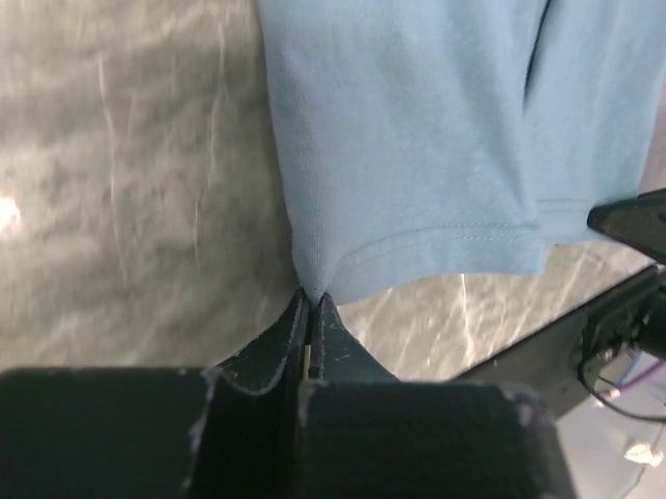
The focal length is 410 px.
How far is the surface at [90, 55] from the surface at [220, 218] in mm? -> approx. 57 mm
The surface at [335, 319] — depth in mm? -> approx. 114 mm
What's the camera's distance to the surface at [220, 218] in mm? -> approx. 137 mm
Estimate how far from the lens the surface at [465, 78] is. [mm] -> approx. 162 mm
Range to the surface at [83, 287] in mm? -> approx. 121 mm
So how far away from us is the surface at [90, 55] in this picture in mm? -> approx. 103 mm
